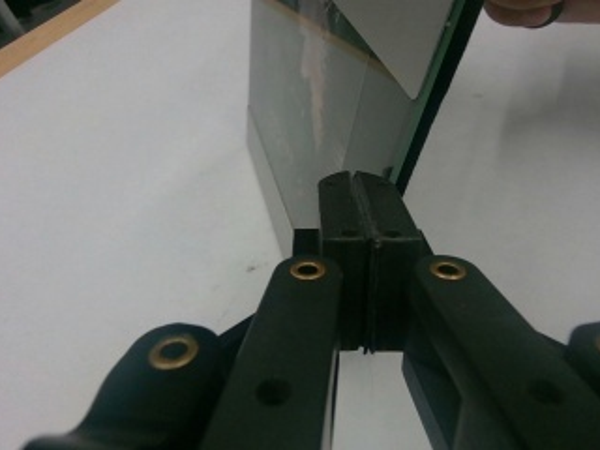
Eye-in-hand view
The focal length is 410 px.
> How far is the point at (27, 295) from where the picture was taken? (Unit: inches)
Roughly 8.6 in
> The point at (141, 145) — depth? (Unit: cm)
Roughly 28.4 cm
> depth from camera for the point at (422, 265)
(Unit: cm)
Roughly 7.8 cm
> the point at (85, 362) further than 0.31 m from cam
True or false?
False
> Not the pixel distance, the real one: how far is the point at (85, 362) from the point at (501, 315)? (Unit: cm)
Roughly 18.7 cm
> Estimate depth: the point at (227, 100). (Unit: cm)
Roughly 30.6 cm
